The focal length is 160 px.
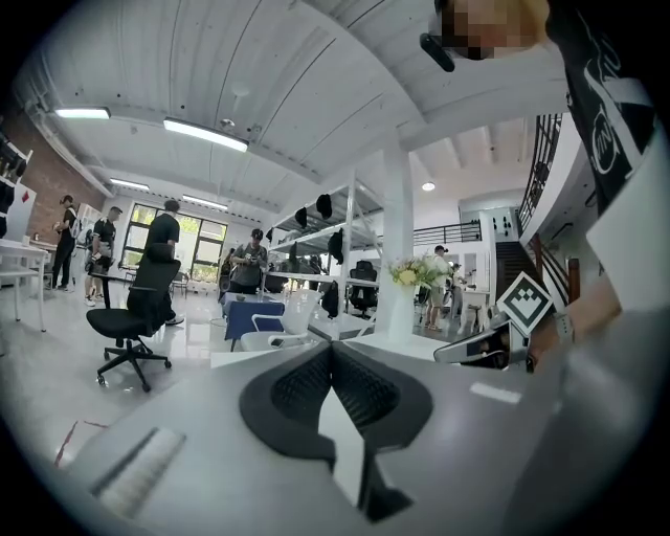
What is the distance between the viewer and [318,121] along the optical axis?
1.634m

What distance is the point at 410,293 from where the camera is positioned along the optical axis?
0.570 meters

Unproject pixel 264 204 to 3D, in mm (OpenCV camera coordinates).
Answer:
(-1877, -1715, 4065)

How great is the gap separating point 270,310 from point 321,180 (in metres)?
2.437

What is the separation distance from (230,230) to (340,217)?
4.027 m

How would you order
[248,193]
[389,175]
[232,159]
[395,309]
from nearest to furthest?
[395,309] < [389,175] < [232,159] < [248,193]

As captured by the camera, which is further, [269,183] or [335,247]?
[269,183]

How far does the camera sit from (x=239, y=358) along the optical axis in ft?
1.114

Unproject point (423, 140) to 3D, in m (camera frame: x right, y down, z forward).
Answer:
(1.094, -1.493, 1.432)

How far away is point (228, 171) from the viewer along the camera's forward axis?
2677 mm

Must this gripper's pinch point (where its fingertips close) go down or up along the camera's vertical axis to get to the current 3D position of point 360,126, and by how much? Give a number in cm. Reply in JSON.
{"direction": "up", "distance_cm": 187.6}

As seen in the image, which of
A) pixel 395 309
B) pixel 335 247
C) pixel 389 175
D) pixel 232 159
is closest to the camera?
pixel 395 309

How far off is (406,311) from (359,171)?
2.421 meters

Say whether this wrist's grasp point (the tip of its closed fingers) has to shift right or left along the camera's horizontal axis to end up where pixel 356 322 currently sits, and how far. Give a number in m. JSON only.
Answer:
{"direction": "right", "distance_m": 0.251}

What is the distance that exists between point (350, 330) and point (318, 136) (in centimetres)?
251.7

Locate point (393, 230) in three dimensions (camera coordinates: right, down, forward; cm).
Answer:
(57.8, -33.0, 141.0)

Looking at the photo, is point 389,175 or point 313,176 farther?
point 313,176

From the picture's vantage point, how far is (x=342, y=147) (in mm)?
2058

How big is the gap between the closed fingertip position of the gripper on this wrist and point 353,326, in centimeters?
147.1

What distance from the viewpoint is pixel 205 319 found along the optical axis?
2.466 meters

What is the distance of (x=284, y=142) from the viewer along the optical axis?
202.5 cm

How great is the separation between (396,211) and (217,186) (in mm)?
4085

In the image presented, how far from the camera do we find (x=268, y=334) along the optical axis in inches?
52.31

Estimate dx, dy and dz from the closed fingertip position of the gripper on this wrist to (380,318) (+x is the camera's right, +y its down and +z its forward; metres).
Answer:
(0.436, 0.428, 1.249)

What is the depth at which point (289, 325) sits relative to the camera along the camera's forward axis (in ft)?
4.426

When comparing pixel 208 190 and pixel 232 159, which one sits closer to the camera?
pixel 232 159

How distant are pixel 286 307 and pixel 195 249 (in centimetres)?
448.5
